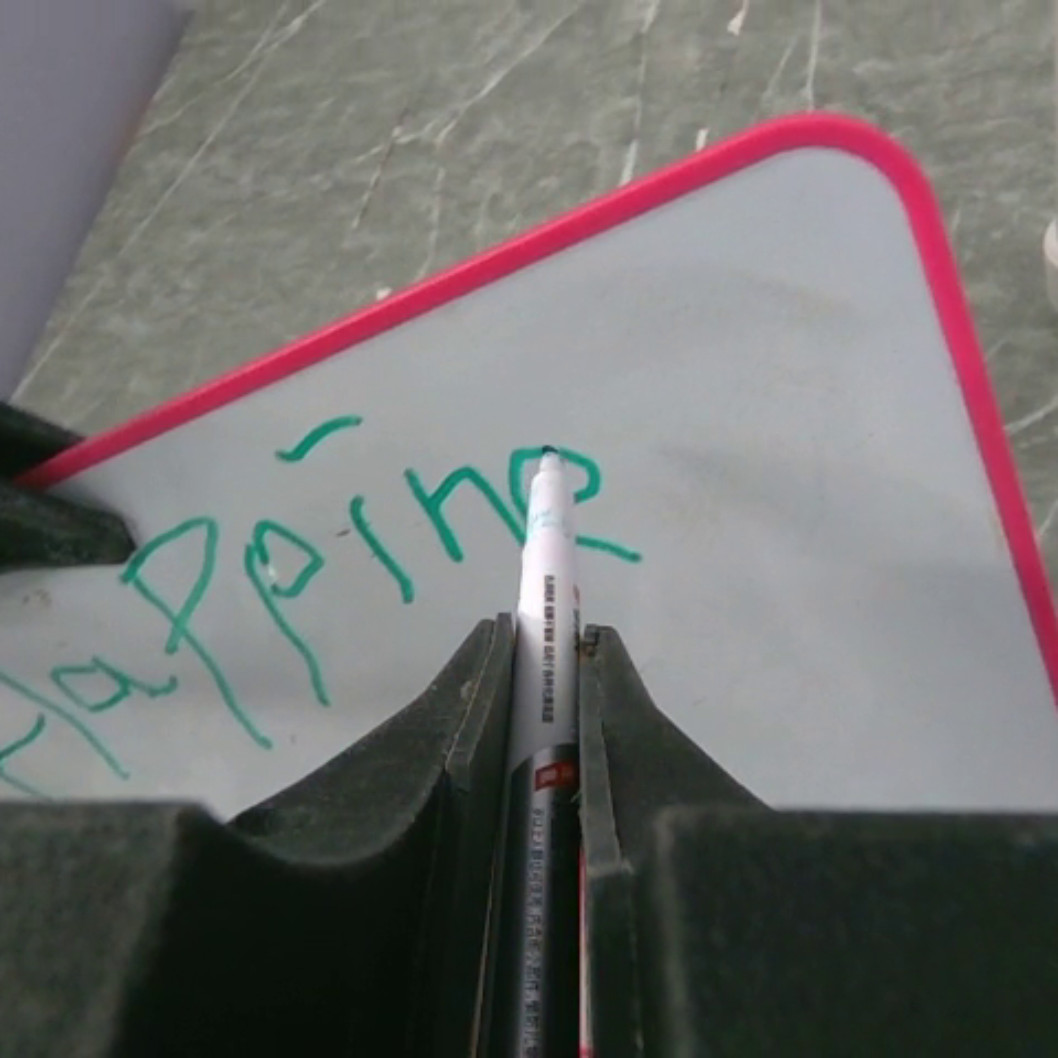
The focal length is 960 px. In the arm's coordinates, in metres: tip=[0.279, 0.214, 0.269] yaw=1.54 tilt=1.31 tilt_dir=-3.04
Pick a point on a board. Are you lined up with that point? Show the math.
Board: at (715, 336)
Spot straight below the gripper: (549, 644)
Gap right in the image ≈ 0.020 m
Gap up in the image ≈ 0.073 m
Image right, in the arm's axes = (cos(yaw), sin(yaw)) = (cos(1.54), sin(1.54)) = (0.031, 1.000)
Image up, in the arm's axes = (-sin(yaw), cos(yaw)) = (-1.000, 0.031)
Move = gap right × image right + gap up × image up = 0.020 × (0.031, 1.000) + 0.073 × (-1.000, 0.031) = (-0.072, 0.022) m
New position = tip + move = (0.279, 0.214) + (-0.072, 0.022) = (0.207, 0.236) m
Length of the move = √((-0.072)² + 0.022²) = 0.075 m
Lined up (within 0.02 m)? 0.075 ≥ 0.02, so no
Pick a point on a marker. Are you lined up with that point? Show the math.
Marker: at (538, 887)
Spot straight below the gripper: (549, 644)
Gap right in the image ≈ 0.019 m
Gap up in the image ≈ -0.037 m
Image right, in the arm's axes = (cos(yaw), sin(yaw)) = (cos(1.54), sin(1.54)) = (0.031, 1.000)
Image up, in the arm's axes = (-sin(yaw), cos(yaw)) = (-1.000, 0.031)
Move = gap right × image right + gap up × image up = 0.019 × (0.031, 1.000) + (-0.037) × (-1.000, 0.031) = (0.038, 0.018) m
New position = tip + move = (0.279, 0.214) + (0.038, 0.018) = (0.317, 0.232) m
Length of the move = √(0.038² + 0.018²) = 0.042 m
Lined up (within 0.02 m)? 0.042 ≥ 0.02, so no
